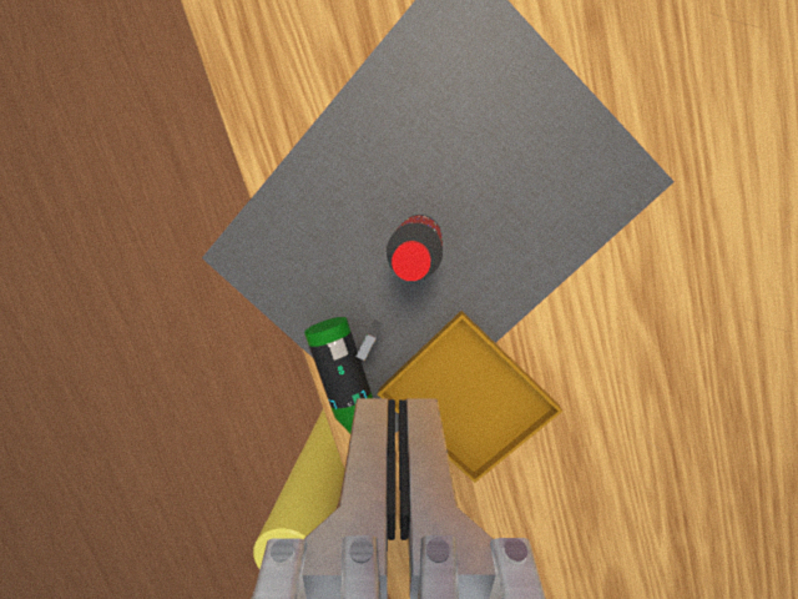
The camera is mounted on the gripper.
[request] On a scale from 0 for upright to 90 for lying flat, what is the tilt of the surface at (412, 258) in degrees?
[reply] About 90 degrees.
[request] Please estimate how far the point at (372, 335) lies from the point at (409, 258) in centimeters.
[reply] About 16 centimetres.
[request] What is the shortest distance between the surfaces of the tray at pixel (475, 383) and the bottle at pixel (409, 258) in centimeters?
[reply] About 7 centimetres.
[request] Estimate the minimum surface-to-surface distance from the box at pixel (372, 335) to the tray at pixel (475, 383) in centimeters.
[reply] About 5 centimetres.
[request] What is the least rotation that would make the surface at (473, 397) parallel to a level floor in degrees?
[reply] About 0 degrees.
